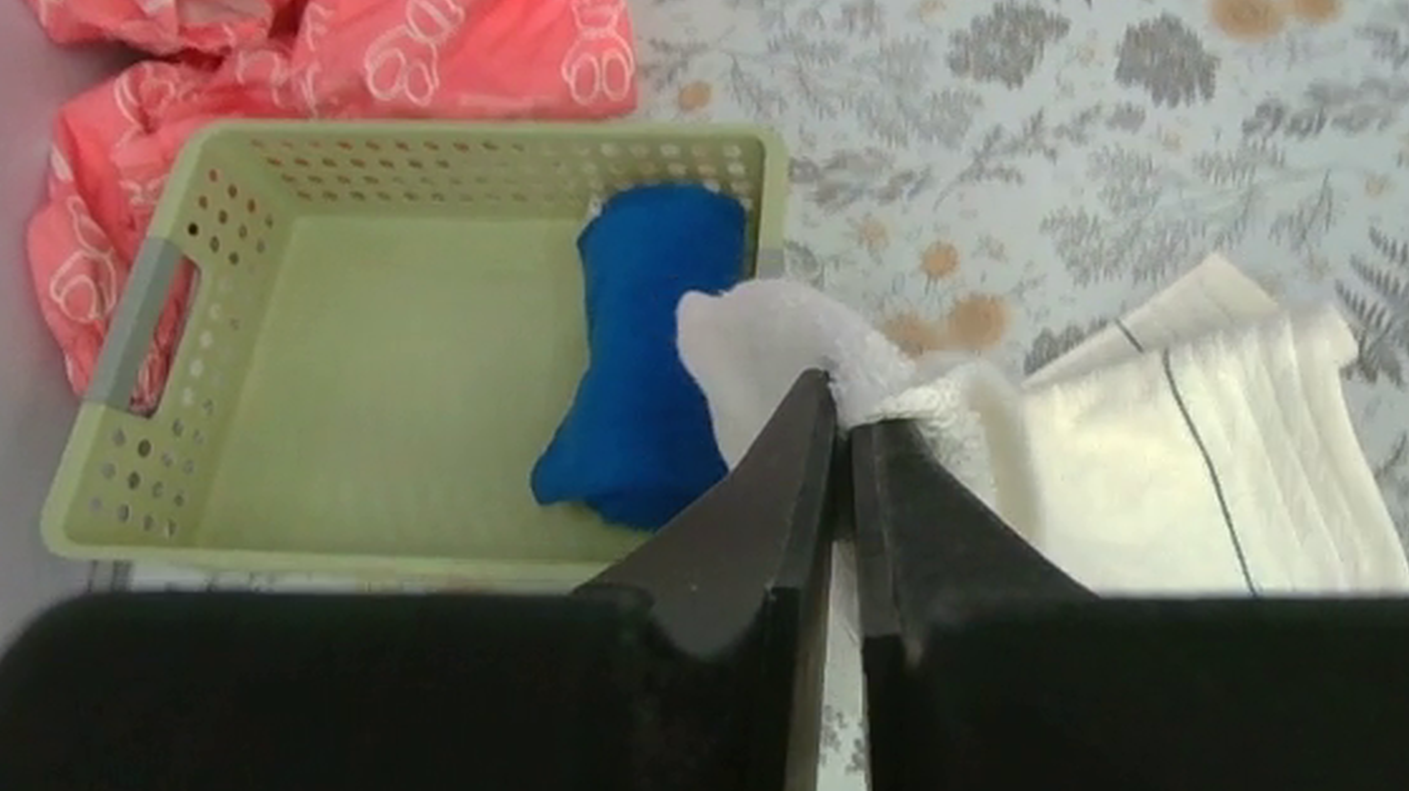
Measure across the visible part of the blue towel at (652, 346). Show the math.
Physical size ≈ 15.6 cm
Opposite edges: (618, 521), (685, 185)
Size in pixels = √((685 − 618)² + (521 − 185)²) = 343 px
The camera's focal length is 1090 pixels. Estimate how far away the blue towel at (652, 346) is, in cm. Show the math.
Depth = focal length × physical size ÷ size in pixels = 1090 × 15.6 ÷ 343 = 49.6 cm
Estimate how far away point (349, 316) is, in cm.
56.1
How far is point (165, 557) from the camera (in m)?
0.429
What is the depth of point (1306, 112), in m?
0.592
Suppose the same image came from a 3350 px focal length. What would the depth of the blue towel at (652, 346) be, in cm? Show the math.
Depth = focal length × physical size ÷ size in pixels = 3350 × 15.6 ÷ 343 = 152.4 cm
